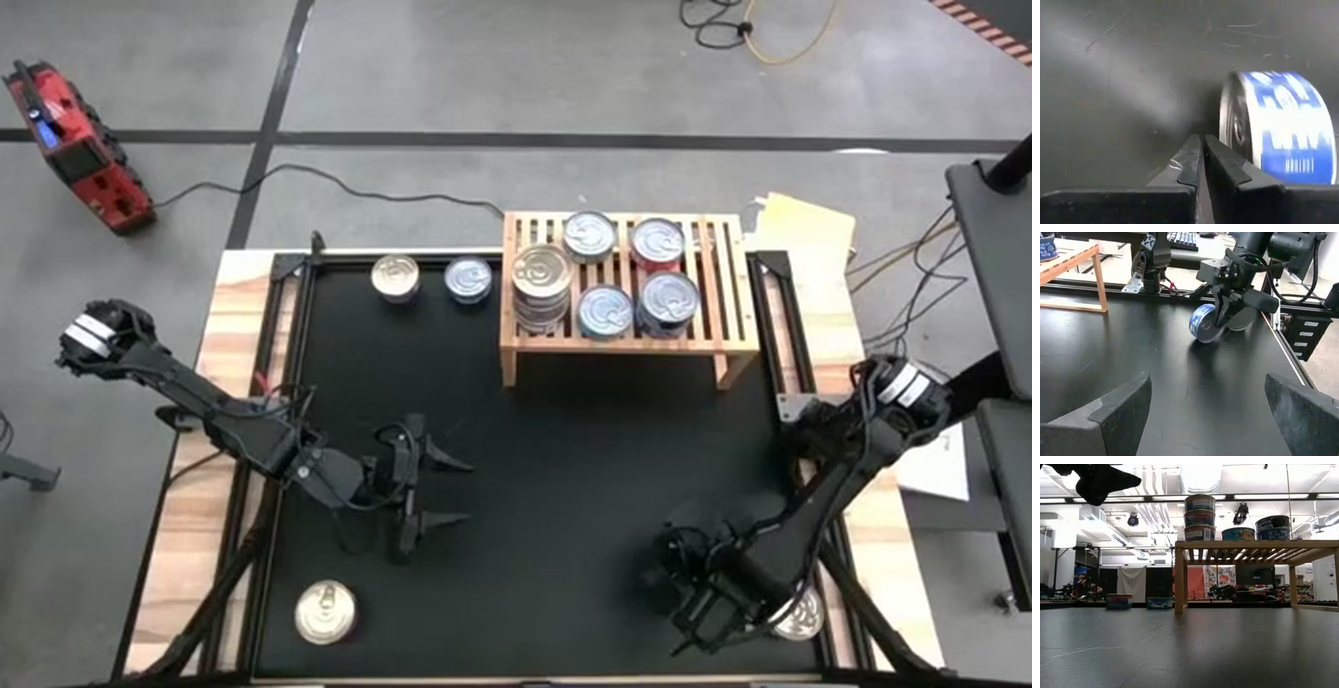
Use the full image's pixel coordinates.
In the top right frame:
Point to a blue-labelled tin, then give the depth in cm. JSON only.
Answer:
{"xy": [1280, 124], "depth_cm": 9.4}

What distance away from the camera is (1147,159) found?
0.17 metres

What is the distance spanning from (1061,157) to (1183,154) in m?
0.14

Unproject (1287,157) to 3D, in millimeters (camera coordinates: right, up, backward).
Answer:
(43, -20, -90)

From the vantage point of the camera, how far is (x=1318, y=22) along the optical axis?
0.16 meters

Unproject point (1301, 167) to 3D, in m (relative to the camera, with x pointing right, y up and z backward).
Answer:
(0.049, -0.024, -0.090)

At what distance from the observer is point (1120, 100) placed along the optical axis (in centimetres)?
16.8

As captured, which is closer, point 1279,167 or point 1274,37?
point 1279,167

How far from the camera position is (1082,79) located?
16.9 centimetres

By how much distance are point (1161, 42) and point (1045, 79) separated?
0.11 m

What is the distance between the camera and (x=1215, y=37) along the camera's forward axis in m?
0.16

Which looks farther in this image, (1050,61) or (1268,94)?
(1050,61)

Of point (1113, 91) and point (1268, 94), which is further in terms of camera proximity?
point (1113, 91)

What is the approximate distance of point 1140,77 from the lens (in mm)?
167

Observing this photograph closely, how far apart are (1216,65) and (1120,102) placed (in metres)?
0.09

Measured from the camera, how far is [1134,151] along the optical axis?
170 millimetres

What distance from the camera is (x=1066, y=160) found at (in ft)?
0.57

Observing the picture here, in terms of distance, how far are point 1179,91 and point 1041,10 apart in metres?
0.14
